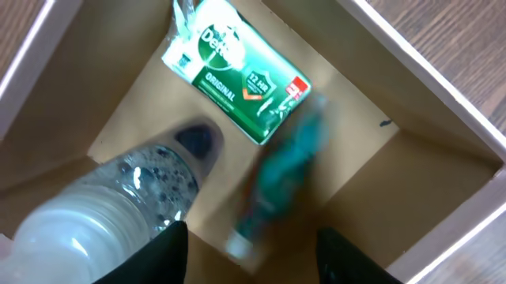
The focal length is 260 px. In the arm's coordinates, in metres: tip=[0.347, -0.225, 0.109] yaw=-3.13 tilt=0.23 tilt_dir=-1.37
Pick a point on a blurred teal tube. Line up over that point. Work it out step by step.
Blurred teal tube: at (285, 170)
Going straight down, the gripper lands at: (259, 152)
Offset right in the image ≈ 0.022 m
Offset up in the image ≈ -0.015 m
Image right, in the arm's axes = (cos(yaw), sin(yaw)) = (cos(-3.13), sin(-3.13)) = (-1.000, -0.012)
Image up, in the arm's axes = (-sin(yaw), cos(yaw)) = (0.012, -1.000)
Move = offset right × image right + offset up × image up = 0.022 × (-1.000, -0.012) + (-0.015) × (0.012, -1.000) = (-0.022, 0.015) m
Target = tip + move = (0.347, -0.225) + (-0.022, 0.015) = (0.325, -0.210) m
Distance to move = √((-0.022)² + 0.015²) = 0.027 m
Lined up already (within 0.02 m)? 0.027 ≥ 0.02, so no
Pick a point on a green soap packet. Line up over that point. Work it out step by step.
Green soap packet: at (233, 71)
Going straight down, the gripper lands at: (259, 152)
Offset right in the image ≈ -0.016 m
Offset up in the image ≈ 0.062 m
Image right, in the arm's axes = (cos(yaw), sin(yaw)) = (cos(-3.13), sin(-3.13)) = (-1.000, -0.012)
Image up, in the arm's axes = (-sin(yaw), cos(yaw)) = (0.012, -1.000)
Move = offset right × image right + offset up × image up = -0.016 × (-1.000, -0.012) + 0.062 × (0.012, -1.000) = (0.017, -0.062) m
Target = tip + move = (0.347, -0.225) + (0.017, -0.062) = (0.364, -0.287) m
Distance to move = √(0.017² + (-0.062)²) = 0.064 m
Lined up already (within 0.02 m)? 0.064 ≥ 0.02, so no
